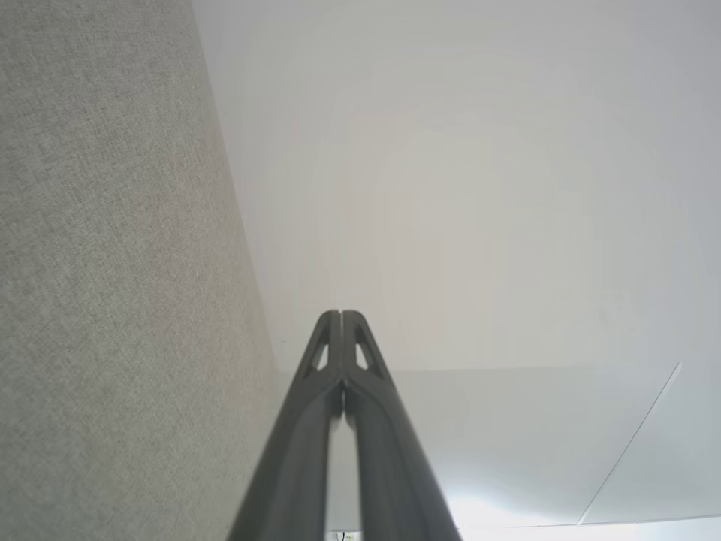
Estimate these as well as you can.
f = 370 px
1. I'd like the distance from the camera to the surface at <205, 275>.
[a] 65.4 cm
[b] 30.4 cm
[b] 30.4 cm
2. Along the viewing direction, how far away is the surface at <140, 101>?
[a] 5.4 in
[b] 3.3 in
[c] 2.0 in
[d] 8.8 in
[d] 8.8 in
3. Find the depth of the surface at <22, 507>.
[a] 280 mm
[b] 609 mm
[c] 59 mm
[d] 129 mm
[d] 129 mm
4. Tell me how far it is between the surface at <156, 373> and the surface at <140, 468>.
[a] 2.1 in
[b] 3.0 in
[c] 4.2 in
[a] 2.1 in
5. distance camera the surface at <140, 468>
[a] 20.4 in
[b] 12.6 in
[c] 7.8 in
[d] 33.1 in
[c] 7.8 in
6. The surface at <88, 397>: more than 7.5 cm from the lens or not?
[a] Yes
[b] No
[a] Yes
